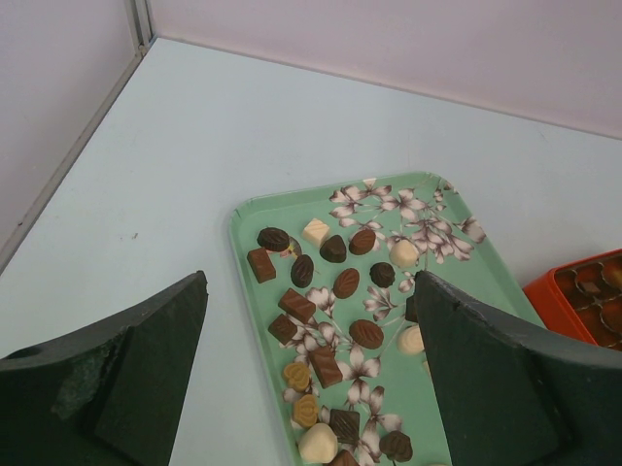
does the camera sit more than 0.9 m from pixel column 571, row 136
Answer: Nope
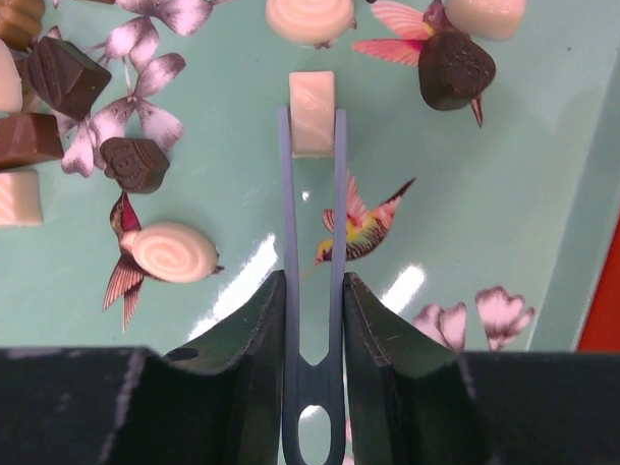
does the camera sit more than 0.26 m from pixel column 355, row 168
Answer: Nope
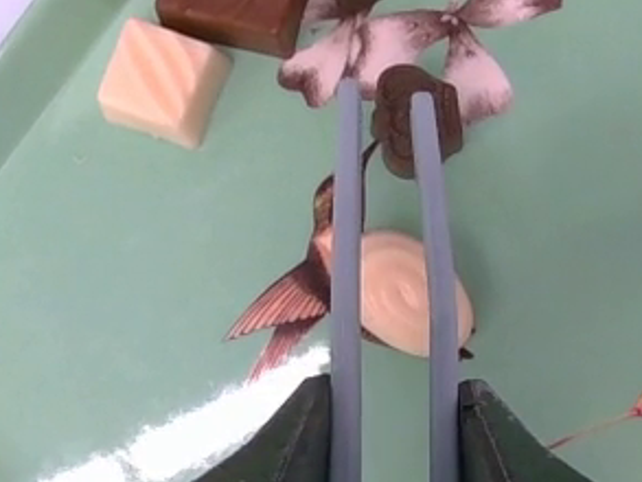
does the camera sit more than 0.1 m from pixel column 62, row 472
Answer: Yep
